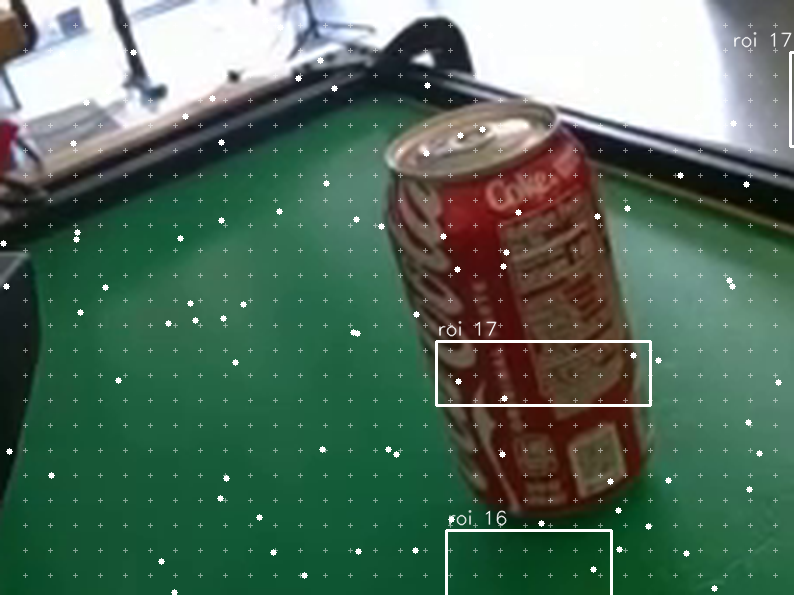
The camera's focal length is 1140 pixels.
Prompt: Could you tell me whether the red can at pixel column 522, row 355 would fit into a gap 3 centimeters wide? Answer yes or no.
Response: no

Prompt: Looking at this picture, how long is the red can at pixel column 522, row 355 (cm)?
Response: 12.5 centimeters

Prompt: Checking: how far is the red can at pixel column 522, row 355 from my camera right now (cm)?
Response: 32.1 centimeters

